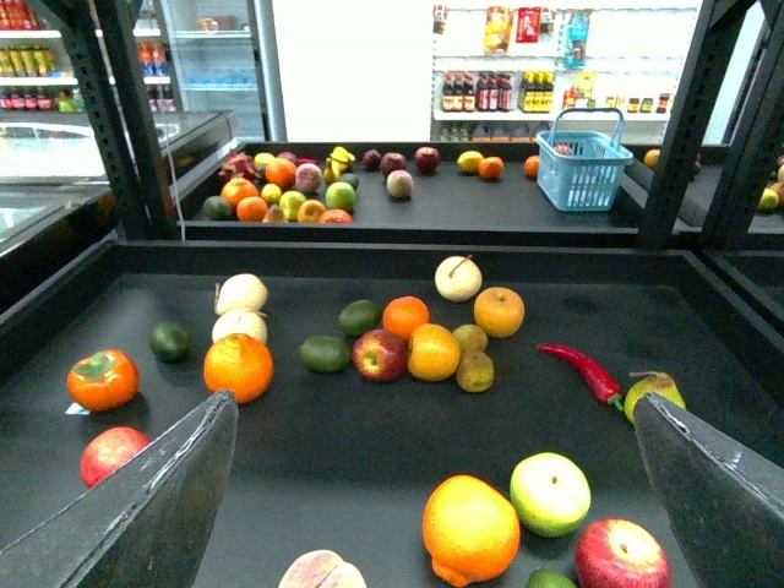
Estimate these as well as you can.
so is the red apple at (616,554) left of the tool tip or what Answer: No
How much do I need to move up or down, in my own frame, to center the gripper on the red apple at (616,554)? Answer: Down 35.5 centimeters
